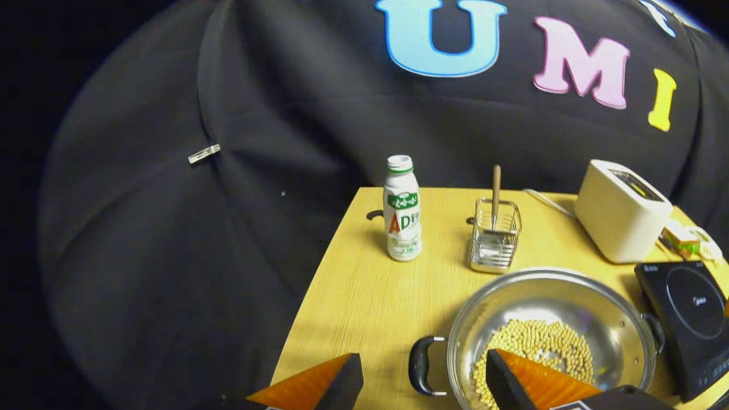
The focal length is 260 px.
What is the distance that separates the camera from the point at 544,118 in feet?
1.835

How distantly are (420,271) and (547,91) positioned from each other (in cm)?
64.5

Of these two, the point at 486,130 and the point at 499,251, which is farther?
the point at 486,130

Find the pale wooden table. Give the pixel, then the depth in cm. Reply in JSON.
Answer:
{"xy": [355, 306], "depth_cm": 34.8}

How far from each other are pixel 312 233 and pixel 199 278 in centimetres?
41.1

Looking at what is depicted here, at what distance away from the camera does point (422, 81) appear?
58.1 cm

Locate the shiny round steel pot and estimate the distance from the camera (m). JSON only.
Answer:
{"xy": [549, 330], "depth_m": 0.229}

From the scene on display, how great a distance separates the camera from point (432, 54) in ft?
1.760

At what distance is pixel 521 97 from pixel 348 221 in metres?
0.583

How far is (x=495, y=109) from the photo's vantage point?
1.915ft

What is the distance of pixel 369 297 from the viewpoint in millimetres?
362

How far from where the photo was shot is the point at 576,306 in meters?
0.230

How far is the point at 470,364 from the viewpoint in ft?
0.701

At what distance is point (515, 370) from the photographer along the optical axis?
8.5 cm

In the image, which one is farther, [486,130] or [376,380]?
[486,130]

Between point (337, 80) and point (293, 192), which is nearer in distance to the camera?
point (337, 80)

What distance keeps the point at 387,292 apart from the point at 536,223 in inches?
14.83

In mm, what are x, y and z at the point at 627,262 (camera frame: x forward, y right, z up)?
(296, 511, -111)

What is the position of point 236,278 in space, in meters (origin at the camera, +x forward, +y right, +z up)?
(0.675, -0.393, -0.226)
